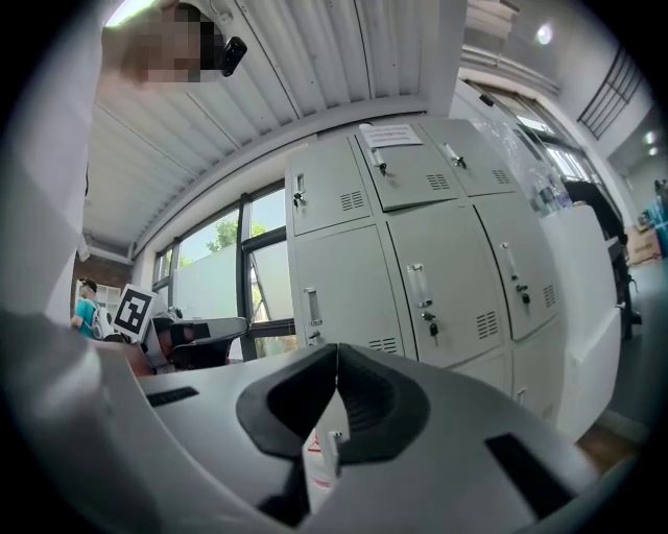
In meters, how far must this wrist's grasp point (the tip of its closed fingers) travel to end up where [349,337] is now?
0.32

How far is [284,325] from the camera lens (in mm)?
1213

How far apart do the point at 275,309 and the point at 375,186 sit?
130.2cm

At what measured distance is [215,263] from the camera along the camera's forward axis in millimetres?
1601

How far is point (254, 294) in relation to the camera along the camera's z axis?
143.7 cm

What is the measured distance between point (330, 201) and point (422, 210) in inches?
11.34

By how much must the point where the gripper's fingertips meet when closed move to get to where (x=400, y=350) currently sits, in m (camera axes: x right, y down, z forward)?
(0.166, 0.157, 0.246)

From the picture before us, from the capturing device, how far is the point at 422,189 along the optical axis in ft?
1.39

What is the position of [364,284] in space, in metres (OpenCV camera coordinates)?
(0.075, 0.045, 0.413)

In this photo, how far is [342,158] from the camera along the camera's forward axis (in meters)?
0.53

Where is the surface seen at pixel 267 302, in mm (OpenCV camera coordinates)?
(-648, 338, 1395)

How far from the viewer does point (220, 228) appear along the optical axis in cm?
171.1

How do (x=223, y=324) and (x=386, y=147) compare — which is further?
(x=386, y=147)

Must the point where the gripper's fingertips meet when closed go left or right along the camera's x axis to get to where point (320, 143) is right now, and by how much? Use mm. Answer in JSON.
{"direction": "left", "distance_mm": 61}

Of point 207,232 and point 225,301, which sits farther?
point 207,232

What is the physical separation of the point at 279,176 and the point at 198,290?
5.586 ft

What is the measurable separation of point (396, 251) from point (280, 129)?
1.70 m

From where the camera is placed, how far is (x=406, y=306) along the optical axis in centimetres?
37.4

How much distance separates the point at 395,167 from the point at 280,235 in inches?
45.24

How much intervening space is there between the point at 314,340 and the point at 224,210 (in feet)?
6.94

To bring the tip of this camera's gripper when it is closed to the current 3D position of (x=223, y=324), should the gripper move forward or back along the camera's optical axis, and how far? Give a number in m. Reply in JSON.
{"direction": "forward", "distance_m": 0.070}

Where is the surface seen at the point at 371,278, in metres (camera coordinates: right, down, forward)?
(0.091, 0.032, 0.412)

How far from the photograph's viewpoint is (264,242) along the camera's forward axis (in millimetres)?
1406

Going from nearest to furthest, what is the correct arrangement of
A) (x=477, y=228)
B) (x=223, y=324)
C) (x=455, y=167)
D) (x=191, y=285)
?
1. (x=223, y=324)
2. (x=477, y=228)
3. (x=455, y=167)
4. (x=191, y=285)

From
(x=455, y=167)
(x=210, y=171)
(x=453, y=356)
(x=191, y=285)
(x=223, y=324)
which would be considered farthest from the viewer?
(x=191, y=285)

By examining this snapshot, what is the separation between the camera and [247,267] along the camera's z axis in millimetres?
1433
